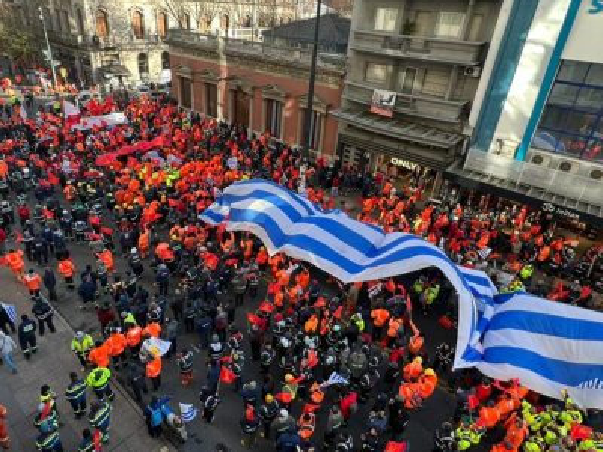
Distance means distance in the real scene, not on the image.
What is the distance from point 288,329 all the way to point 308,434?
3081 mm

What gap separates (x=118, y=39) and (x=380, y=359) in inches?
1640

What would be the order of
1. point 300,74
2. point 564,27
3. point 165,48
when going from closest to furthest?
1. point 564,27
2. point 300,74
3. point 165,48

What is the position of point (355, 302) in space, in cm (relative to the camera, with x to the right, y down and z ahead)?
(171, 245, 1384)

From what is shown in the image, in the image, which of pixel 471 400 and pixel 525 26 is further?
pixel 525 26

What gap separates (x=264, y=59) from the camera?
81.4 ft

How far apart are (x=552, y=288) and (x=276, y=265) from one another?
34.4 ft

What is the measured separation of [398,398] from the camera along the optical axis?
1004 centimetres

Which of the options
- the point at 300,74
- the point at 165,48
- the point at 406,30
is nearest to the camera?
the point at 406,30

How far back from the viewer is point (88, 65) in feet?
133

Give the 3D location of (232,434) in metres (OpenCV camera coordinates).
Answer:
(-1.69, 5.04, 10.31)

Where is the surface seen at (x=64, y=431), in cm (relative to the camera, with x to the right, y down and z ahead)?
(-569, 490, 994)

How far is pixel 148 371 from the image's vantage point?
10329mm

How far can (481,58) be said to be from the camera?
1815cm

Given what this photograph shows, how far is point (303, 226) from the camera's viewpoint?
45.1 feet

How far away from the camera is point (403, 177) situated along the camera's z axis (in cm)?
2336

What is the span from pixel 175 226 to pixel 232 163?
566cm

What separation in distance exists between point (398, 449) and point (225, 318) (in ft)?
18.3

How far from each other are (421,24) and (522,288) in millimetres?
12977

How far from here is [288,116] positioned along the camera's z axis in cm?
2533

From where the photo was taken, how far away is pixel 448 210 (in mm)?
19284

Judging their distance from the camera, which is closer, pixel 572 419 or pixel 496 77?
pixel 572 419

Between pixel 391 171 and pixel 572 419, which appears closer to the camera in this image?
pixel 572 419
